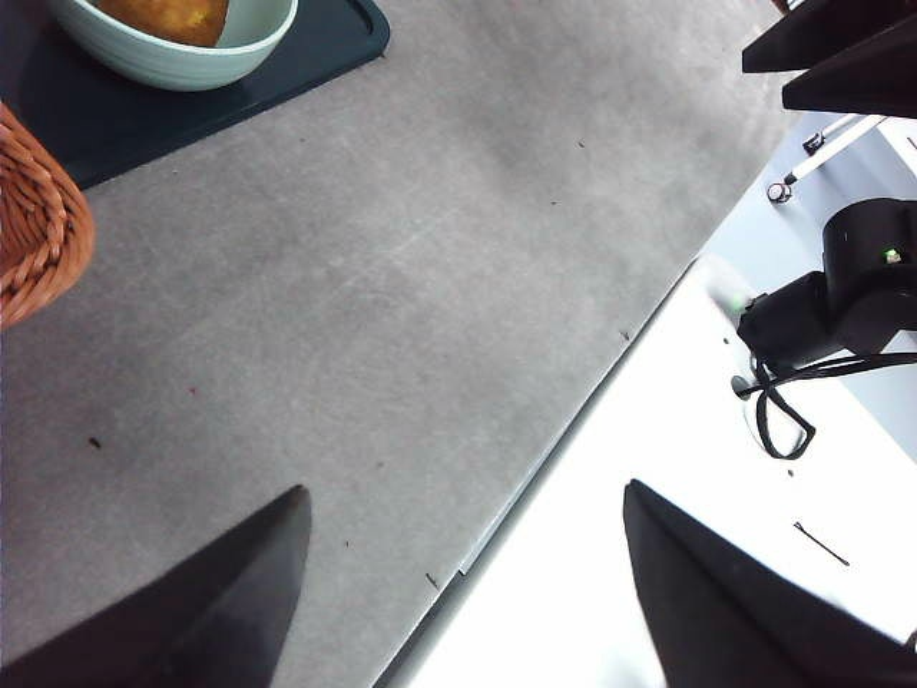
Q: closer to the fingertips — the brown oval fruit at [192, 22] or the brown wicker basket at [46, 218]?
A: the brown wicker basket
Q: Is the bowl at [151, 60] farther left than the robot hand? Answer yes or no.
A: yes
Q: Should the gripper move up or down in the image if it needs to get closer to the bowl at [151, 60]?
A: up
